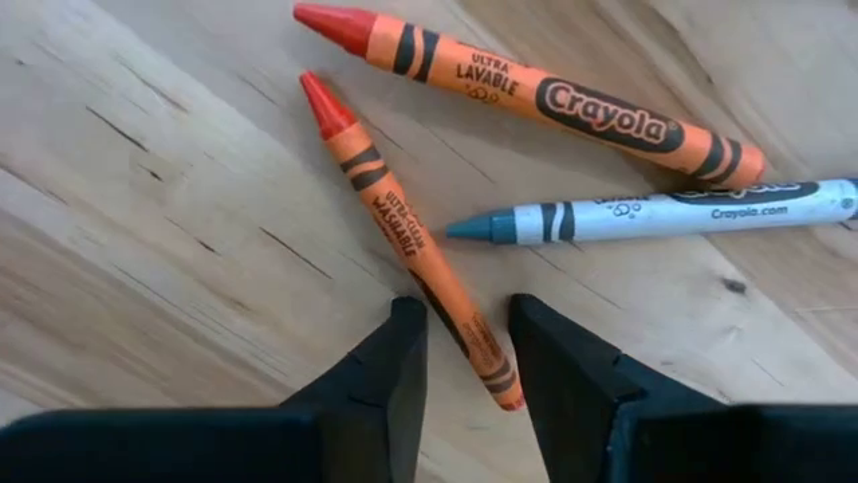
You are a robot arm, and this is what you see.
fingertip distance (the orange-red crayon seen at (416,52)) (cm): 6.5
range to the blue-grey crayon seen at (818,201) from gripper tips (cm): 7.0
